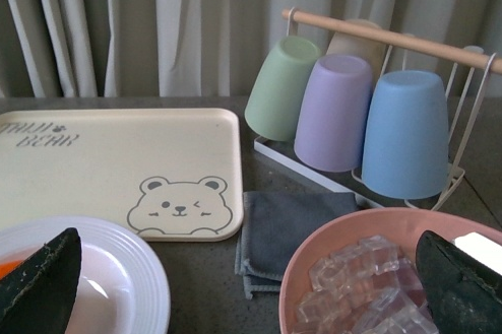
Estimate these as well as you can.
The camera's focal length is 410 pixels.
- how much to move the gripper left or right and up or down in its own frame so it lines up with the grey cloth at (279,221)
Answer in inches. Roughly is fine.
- Right by 2 inches, down by 8 inches.
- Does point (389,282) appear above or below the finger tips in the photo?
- Below.
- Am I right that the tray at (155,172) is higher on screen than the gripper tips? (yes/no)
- Yes.
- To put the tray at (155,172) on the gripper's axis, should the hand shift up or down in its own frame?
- Down.
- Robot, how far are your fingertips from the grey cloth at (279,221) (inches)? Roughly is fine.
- Approximately 13 inches.
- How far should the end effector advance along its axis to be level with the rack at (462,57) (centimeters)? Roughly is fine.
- Approximately 29 centimeters.
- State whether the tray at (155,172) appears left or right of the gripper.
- Left.
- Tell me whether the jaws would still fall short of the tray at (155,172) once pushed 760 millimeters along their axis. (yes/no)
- No.
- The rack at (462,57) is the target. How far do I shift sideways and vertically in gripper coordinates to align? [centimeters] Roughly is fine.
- Right by 22 centimeters, down by 4 centimeters.
